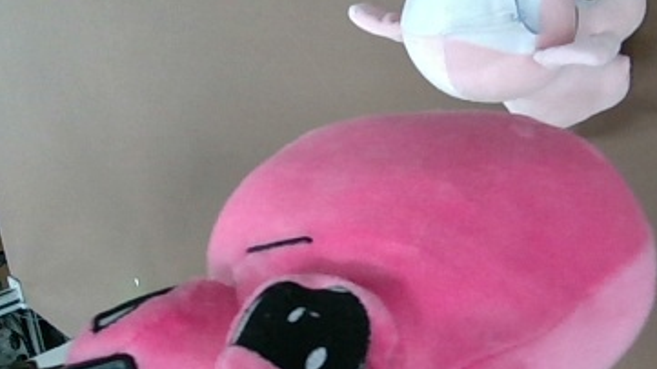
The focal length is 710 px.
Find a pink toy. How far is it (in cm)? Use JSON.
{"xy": [430, 277], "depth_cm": 19.9}
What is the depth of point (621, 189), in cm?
22.7
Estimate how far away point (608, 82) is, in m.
0.492
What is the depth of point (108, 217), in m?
1.157
